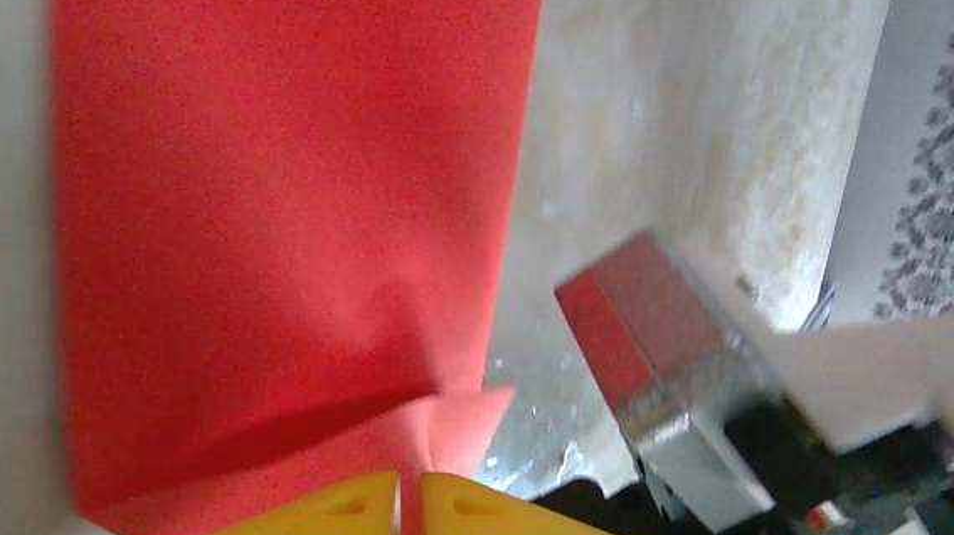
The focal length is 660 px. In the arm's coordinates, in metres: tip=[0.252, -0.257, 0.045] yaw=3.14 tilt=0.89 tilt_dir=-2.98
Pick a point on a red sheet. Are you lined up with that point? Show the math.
Red sheet: at (293, 37)
Spot straight below the gripper: (270, 427)
Error right in the image ≈ 0.008 m
Error up in the image ≈ 0.063 m
Image right, in the arm's axes = (cos(yaw), sin(yaw)) = (cos(3.14), sin(3.14)) = (-1.000, 0.002)
Image up, in the arm's axes = (-sin(yaw), cos(yaw)) = (-0.002, -1.000)
Move = error right * image right + error up * image up = 0.008 * (-1.000, 0.002) + 0.063 * (-0.002, -1.000) = (-0.008, -0.063) m
Goal = tip + move = (0.252, -0.257) + (-0.008, -0.063) = (0.244, -0.320) m
Length of the move = sqrt((-0.008)^2 + (-0.063)^2) = 0.064 m
Lined up (within 0.02 m)? 0.064 >= 0.02, so no
